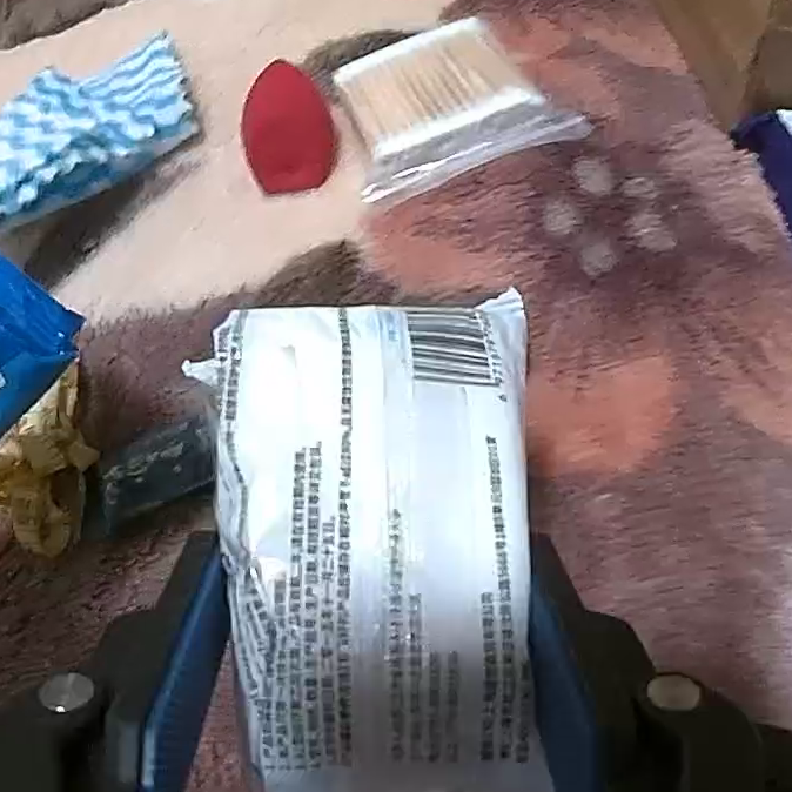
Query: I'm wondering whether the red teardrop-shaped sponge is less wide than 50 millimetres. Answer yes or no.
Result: yes
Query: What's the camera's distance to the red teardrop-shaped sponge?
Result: about 281 millimetres
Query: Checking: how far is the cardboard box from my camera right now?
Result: about 206 millimetres
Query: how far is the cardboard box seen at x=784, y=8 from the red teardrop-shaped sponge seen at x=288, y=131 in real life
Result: about 203 millimetres
